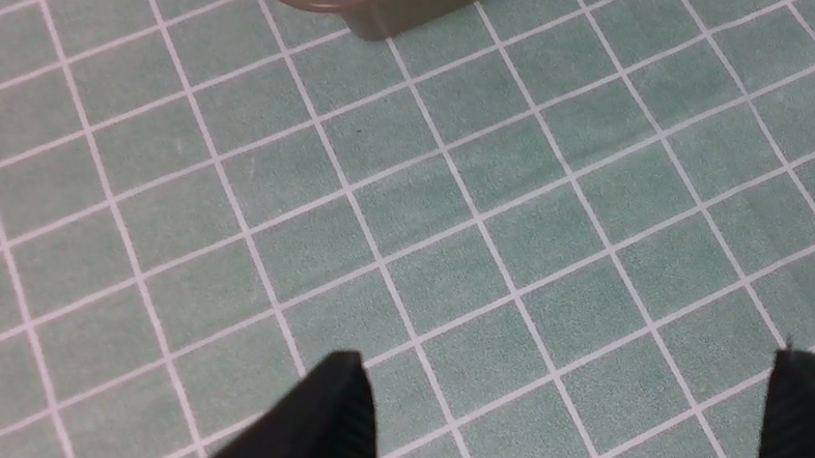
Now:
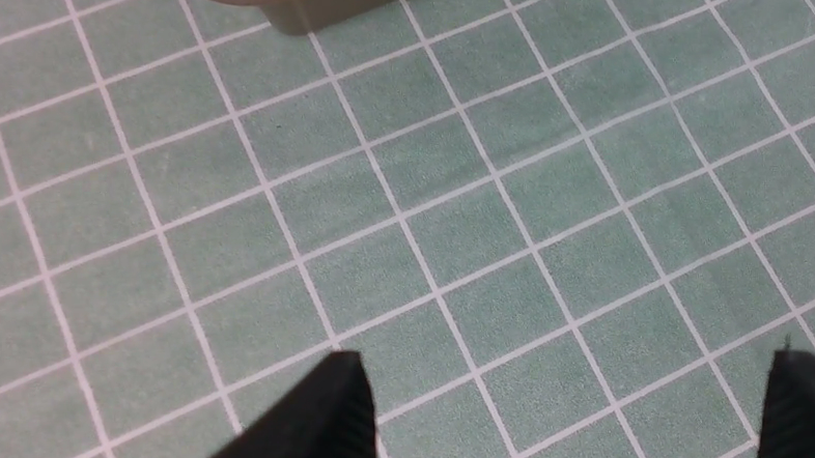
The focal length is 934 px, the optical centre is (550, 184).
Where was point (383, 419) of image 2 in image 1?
[465, 419]
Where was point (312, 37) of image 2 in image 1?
[390, 42]
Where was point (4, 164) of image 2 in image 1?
[99, 170]
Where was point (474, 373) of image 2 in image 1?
[553, 375]
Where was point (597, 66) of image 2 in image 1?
[673, 66]
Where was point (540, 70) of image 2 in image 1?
[615, 71]
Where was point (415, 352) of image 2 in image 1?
[494, 353]
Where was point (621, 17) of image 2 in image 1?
[696, 15]
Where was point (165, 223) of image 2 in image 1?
[252, 226]
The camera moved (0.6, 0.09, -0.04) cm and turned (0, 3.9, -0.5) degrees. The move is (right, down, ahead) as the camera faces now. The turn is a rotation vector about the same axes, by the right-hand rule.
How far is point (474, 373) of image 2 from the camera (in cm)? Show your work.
Match in image 1: (553, 375)
Lens distortion: small
Corrected for the turn = (553, 375) rotated by (0, -3.9, 0.5) degrees = (488, 375)
Disparity in x = 488 - 474 = 14 px
Pixels from centre = 488 - 550 = -62 px
Depth = (focal length · move right - pixels from centre · move ahead) / disparity = (934 · 0.6 - (-62) · (-0.04)) / 14 = (560.4 - 2.48) / 14 = 557.92 / 14 = 39.9 cm
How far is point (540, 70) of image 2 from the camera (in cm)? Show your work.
Match in image 1: (615, 71)
Lens distortion: small
Corrected for the turn = (615, 71) rotated by (0, -3.9, 0.5) degrees = (552, 72)
Disparity in x = 552 - 540 = 12 px
Pixels from centre = 552 - 550 = 2 px
Depth = (focal length · move right - pixels from centre · move ahead) / disparity = (934 · 0.6 - 2 · (-0.04)) / 12 = (560.4 - (-0.08)) / 12 = 560.48 / 12 = 46.7 cm
